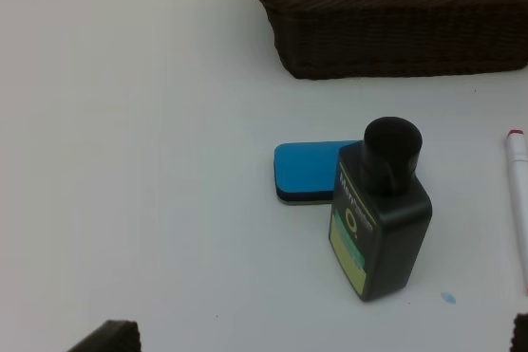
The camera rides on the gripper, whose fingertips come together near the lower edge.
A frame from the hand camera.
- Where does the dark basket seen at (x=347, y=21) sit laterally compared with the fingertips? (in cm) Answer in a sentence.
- The side-to-side move that centers the gripper on the dark basket seen at (x=347, y=21) is 2.9 cm right.
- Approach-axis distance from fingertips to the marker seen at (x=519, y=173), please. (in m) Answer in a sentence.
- Counting only the direction the gripper points, the marker seen at (x=519, y=173) is ahead of the jaw tips by 0.328 m.
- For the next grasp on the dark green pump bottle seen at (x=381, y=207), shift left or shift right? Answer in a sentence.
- Measured against the claw, the dark green pump bottle seen at (x=381, y=207) lies right.
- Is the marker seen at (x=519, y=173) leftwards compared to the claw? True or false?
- False.
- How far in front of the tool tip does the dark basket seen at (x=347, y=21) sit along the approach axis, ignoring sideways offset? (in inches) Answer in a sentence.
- Measured along the approach axis, the fingertips are short of the dark basket seen at (x=347, y=21) by 14.7 in.
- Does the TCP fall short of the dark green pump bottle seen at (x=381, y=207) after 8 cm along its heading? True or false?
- True.
